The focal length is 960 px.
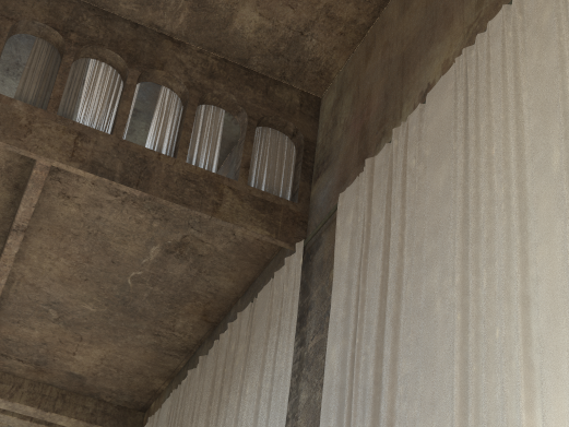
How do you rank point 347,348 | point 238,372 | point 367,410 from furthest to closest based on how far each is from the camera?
point 238,372 > point 347,348 > point 367,410

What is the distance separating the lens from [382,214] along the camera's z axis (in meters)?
10.1

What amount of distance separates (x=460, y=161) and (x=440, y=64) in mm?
2103

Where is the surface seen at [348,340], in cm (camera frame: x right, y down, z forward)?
(67, 132, 995)

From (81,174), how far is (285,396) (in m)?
3.75

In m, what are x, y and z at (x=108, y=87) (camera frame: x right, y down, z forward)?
(-2.39, -1.69, 13.22)

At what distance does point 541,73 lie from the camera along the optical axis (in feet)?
26.6

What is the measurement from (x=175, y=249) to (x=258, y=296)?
1510 millimetres

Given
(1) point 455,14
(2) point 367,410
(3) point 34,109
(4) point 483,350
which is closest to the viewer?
(4) point 483,350

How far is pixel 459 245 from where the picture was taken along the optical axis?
8.25 m

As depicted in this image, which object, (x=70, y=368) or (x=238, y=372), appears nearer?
(x=238, y=372)

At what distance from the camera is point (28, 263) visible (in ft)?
48.1

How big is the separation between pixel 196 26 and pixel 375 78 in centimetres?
276

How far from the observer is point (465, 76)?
9423 millimetres

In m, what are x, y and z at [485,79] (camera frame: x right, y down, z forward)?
(1.82, -1.20, 8.97)

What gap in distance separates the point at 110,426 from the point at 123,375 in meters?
1.38

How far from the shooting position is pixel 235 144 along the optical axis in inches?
729

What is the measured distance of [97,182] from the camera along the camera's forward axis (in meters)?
13.0

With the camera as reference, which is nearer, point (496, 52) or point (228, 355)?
point (496, 52)

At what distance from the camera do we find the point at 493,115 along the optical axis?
8690mm

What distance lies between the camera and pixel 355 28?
13.4 metres

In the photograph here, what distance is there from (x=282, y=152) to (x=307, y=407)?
4.48m
